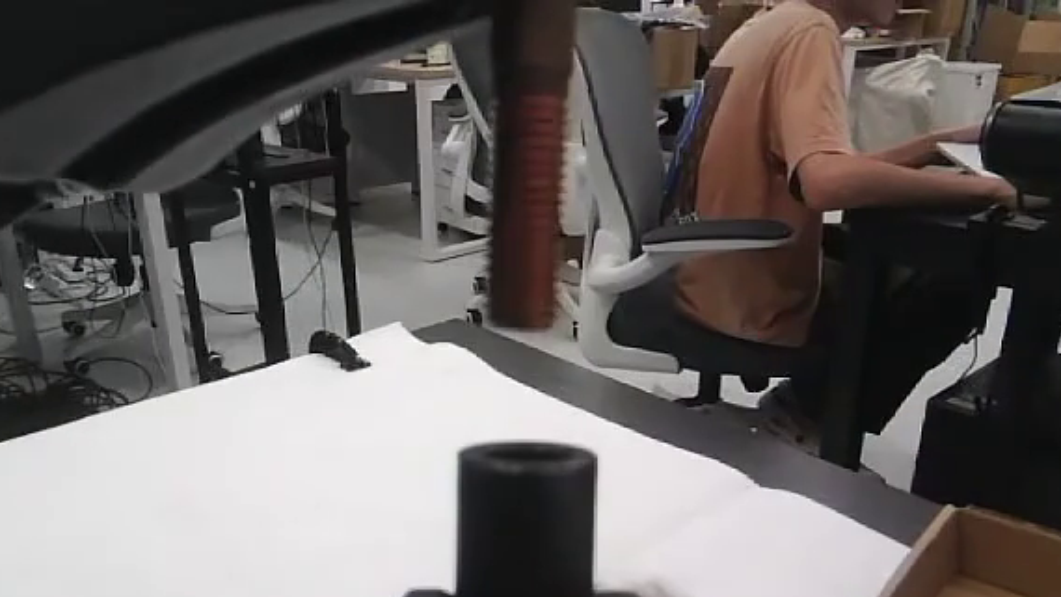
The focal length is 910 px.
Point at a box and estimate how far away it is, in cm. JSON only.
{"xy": [993, 581], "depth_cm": 50.1}
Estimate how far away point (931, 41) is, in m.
4.663
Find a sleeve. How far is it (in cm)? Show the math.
Position in the image: (810, 119)
Edge pixels: (772, 104), (844, 96)
Size in the image = √((844 - 772)² + (104 - 96)²) = 72 px
Real size ≈ 10.9 cm
Distance from the camera = focal length · real size / size in the image = 910 · 10.9 / 72 = 137.8 cm
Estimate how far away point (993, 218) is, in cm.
122.6
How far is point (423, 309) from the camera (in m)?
3.094
